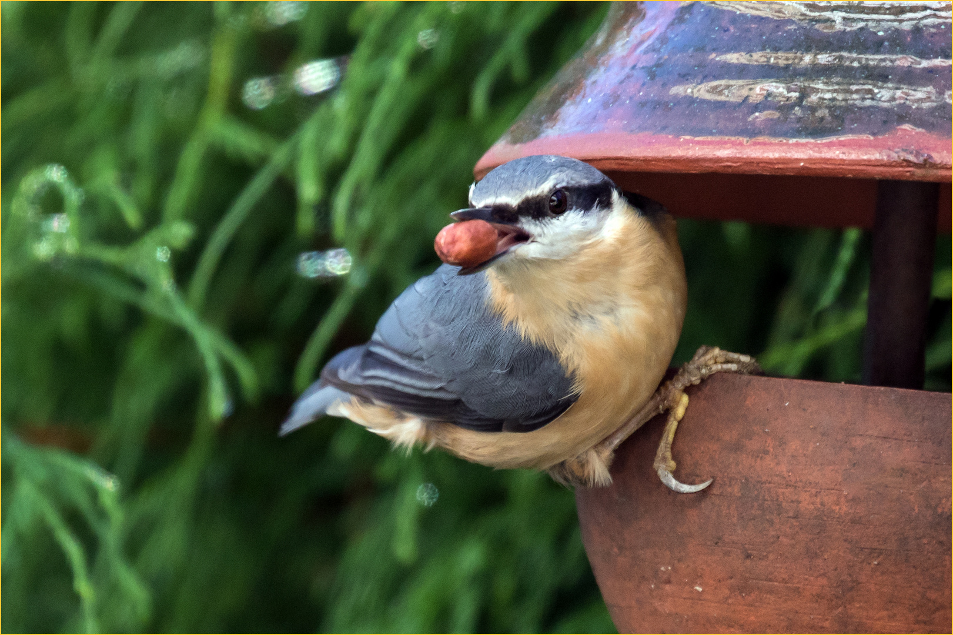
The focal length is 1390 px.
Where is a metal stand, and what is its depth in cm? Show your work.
Pixel: (900, 284)
Edges: (890, 385), (909, 181)
Span in pixels = √((909 − 890)² + (385 − 181)²) = 205 px
True span ≈ 6.0 cm
Depth = focal length × true span / span in pixels = 1390 × 6.0 / 205 = 40.7 cm
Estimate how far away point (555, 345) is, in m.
0.379
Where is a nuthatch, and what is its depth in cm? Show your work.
Pixel: (532, 335)
Edges: (281, 430), (681, 262)
Span in pixels = √((681 − 281)² + (430 − 262)²) = 434 px
True span ≈ 12.0 cm
Depth = focal length × true span / span in pixels = 1390 × 12.0 / 434 = 38.4 cm
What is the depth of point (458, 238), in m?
0.331
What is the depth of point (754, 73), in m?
0.334
